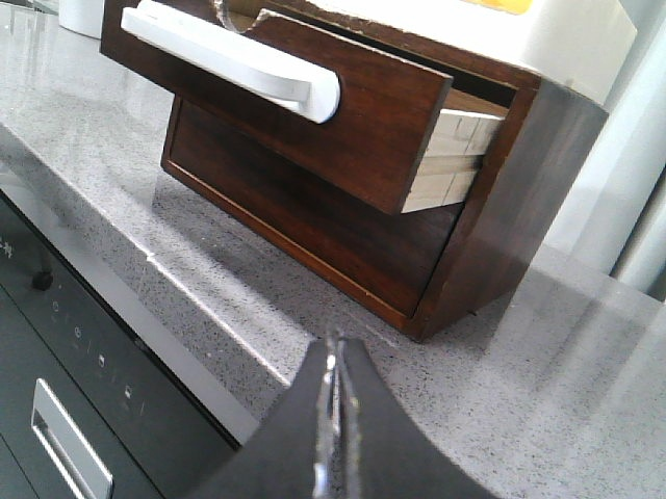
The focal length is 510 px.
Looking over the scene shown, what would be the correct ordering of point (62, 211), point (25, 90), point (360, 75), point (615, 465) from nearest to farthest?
1. point (360, 75)
2. point (615, 465)
3. point (62, 211)
4. point (25, 90)

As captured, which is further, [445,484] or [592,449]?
[592,449]

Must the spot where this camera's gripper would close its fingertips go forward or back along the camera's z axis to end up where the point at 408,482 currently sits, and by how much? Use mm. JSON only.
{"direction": "back", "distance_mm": 55}

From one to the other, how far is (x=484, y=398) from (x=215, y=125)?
1.135 feet

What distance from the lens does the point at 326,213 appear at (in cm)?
42.5

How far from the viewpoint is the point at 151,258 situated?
1.278 feet

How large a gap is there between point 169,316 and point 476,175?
0.243 m

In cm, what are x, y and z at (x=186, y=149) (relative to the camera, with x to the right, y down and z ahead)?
(-15.7, -9.4, 53.4)

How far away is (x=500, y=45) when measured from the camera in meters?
0.337

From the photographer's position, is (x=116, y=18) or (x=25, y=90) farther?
(x=25, y=90)

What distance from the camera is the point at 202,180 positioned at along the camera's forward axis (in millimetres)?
524

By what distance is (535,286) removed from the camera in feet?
2.017

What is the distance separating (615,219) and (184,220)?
617 mm

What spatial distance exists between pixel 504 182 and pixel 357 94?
0.446 ft

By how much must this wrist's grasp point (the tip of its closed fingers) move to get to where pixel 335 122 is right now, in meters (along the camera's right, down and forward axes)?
(-0.002, -0.100, 0.180)

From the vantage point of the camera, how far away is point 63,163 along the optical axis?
1.622 feet

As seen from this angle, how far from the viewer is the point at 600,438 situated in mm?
362

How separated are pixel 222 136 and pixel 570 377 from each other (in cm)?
38.2

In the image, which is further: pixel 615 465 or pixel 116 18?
pixel 116 18

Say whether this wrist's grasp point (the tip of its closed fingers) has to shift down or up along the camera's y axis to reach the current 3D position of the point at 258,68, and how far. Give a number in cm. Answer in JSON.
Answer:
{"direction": "up", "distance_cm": 12.7}

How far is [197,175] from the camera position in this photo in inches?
20.84

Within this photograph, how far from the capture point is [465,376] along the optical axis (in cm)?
37.6

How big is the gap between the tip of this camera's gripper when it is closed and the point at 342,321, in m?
0.274

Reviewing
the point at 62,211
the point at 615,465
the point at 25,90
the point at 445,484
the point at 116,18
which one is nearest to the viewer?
the point at 445,484

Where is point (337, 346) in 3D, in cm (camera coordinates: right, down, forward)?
(0.0, 2.3, 10.8)

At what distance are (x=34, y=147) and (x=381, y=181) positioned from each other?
39.9 centimetres

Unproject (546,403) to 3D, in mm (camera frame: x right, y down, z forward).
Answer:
(155, 122, 380)
